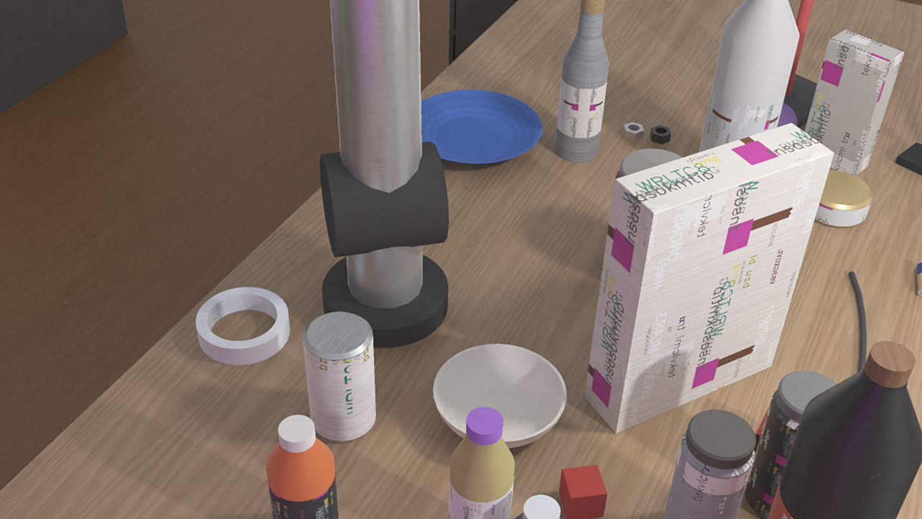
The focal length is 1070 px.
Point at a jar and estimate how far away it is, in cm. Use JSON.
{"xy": [712, 467], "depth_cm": 89.7}
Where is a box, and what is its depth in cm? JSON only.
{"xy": [852, 98], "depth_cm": 139.9}
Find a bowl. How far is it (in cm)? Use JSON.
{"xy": [502, 389], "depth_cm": 112.8}
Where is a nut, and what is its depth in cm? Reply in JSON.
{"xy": [633, 131], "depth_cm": 150.4}
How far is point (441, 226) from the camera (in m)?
1.107
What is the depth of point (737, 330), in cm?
109.1
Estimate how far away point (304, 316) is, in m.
1.214
